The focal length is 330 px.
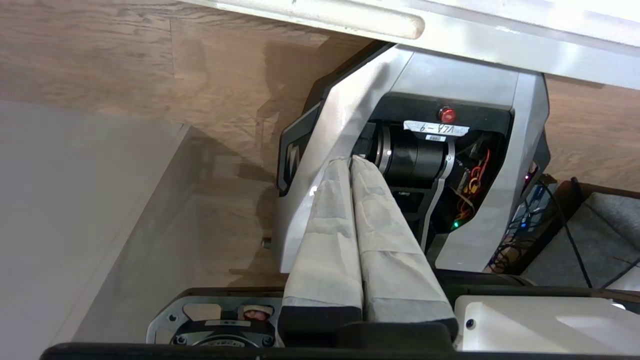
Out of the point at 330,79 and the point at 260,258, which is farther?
the point at 260,258

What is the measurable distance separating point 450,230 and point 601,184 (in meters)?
0.69

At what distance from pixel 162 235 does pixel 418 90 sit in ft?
1.96

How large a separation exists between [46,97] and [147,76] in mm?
264

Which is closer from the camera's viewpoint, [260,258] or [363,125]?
[363,125]

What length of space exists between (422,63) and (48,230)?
0.67 metres

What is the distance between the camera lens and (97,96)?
0.79 m

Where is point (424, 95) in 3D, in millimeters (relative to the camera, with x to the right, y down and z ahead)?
(187, -162, 584)

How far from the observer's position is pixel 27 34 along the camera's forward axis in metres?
0.70

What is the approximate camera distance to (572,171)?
1015 millimetres

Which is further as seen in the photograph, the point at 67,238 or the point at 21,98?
the point at 21,98

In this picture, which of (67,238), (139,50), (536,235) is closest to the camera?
(67,238)

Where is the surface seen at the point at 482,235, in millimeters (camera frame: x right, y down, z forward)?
(385, 118, 770)

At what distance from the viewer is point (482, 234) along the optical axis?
768 mm

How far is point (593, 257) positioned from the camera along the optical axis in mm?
888

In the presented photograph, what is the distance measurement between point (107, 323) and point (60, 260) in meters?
0.12

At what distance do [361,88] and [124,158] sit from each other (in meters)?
0.52

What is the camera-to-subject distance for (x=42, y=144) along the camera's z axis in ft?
2.25

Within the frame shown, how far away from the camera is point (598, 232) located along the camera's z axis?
881mm

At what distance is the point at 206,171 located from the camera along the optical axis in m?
0.94

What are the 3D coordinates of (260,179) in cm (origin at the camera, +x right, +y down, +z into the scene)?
(-18.2, -1.7, 97.2)

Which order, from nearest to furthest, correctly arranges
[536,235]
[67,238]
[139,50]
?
[67,238]
[139,50]
[536,235]

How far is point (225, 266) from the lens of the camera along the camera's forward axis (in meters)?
1.19
